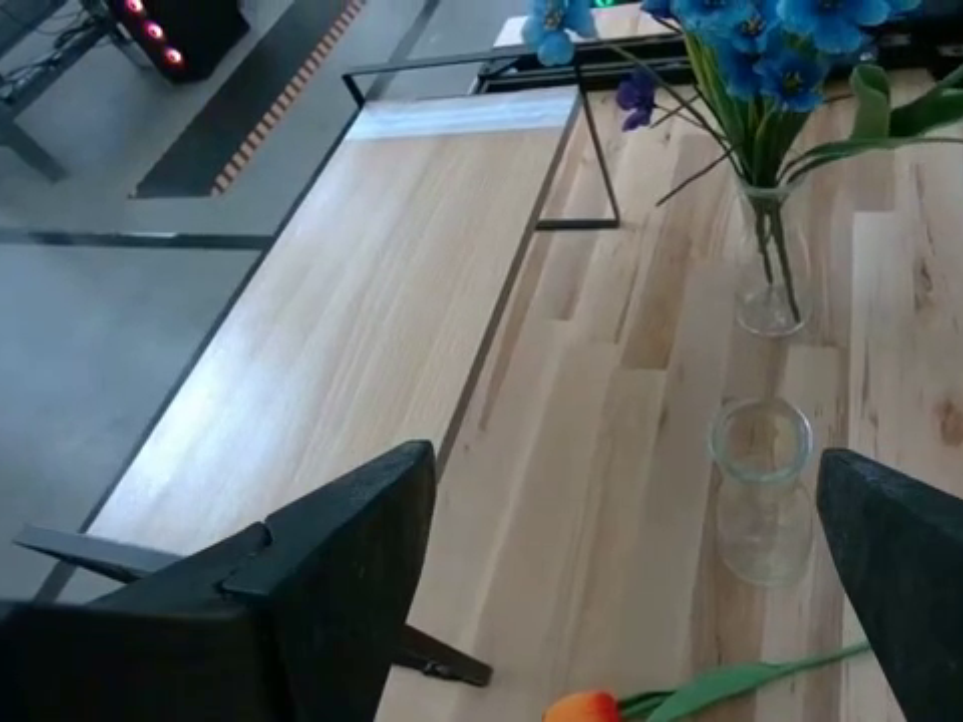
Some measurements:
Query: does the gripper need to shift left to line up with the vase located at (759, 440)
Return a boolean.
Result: False
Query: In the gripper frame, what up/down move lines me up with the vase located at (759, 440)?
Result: You'd move 85 millimeters down.
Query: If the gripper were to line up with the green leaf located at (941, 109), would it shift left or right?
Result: I'm going with right.
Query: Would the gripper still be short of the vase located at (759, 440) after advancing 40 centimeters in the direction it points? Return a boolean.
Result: False
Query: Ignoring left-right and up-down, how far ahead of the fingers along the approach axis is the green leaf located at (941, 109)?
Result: Roughly 264 millimeters.
